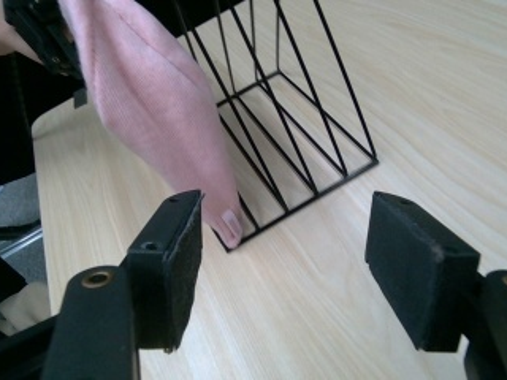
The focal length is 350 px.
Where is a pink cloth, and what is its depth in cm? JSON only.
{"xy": [148, 89], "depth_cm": 21.3}
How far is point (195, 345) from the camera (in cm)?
26.6
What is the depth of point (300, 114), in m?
0.374
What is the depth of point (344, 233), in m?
0.284
